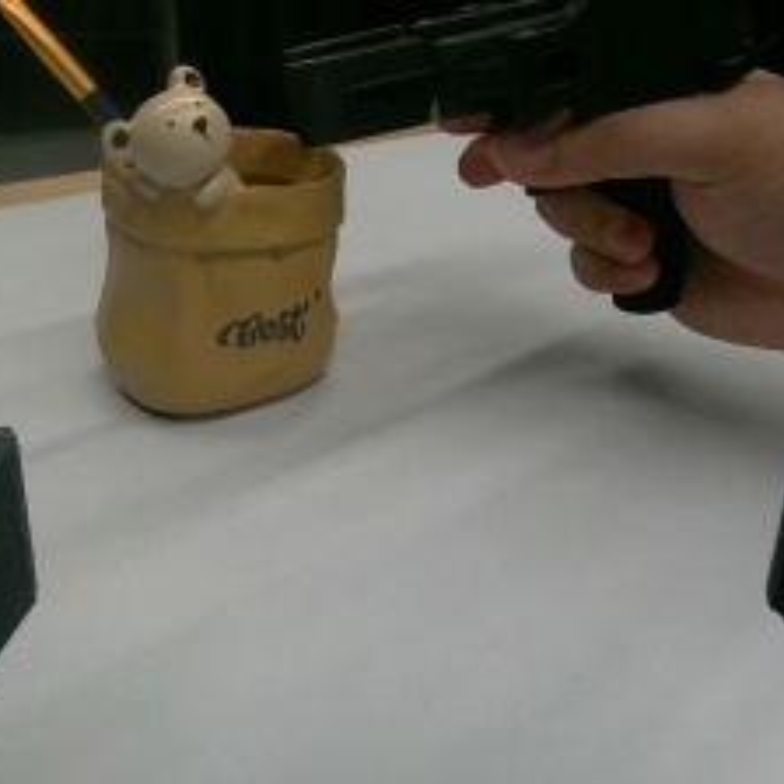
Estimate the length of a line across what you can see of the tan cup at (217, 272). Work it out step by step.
True size ≈ 7.1 cm
Opposite edges: (111, 270), (331, 275)
Size in pixels = sqrt((331 - 111)^2 + (275 - 270)^2) = 220 px
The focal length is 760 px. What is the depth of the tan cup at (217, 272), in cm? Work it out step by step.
Distance = focal length * true size / size in pixels = 760 * 7.1 / 220 = 24.5 cm
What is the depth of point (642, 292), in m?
0.266
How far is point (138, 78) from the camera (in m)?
1.692
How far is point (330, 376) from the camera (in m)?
0.287
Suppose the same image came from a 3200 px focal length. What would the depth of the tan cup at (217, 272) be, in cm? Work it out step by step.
Distance = focal length * true size / size in pixels = 3200 * 7.1 / 220 = 103.3 cm
